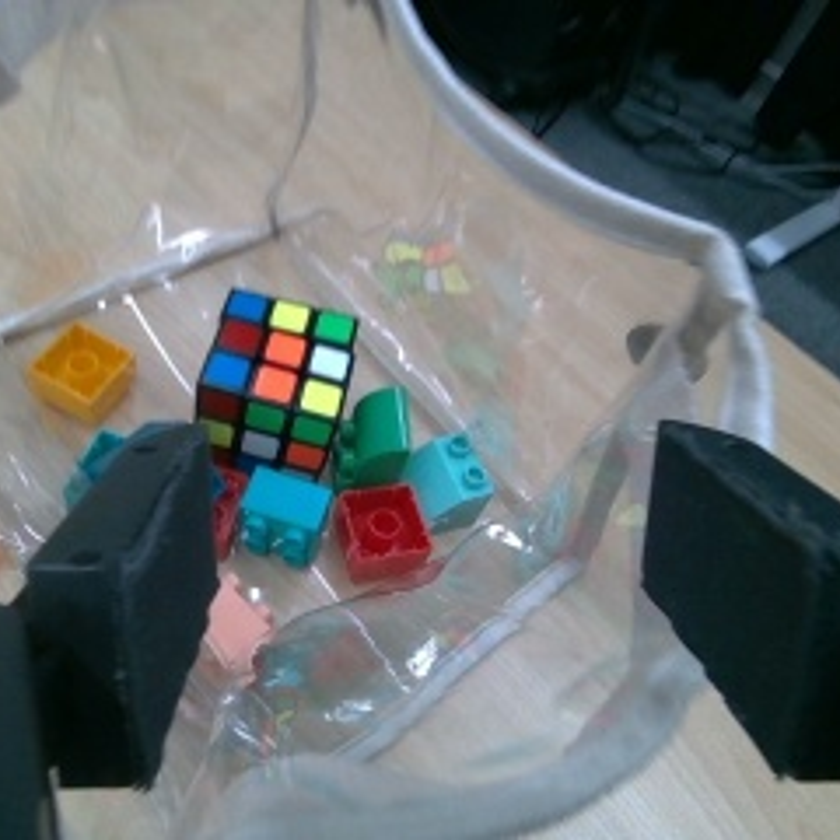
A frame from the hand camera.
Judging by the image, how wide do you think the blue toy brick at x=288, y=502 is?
roughly 3.2 centimeters
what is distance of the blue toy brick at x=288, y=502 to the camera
roughly 29.0 centimeters
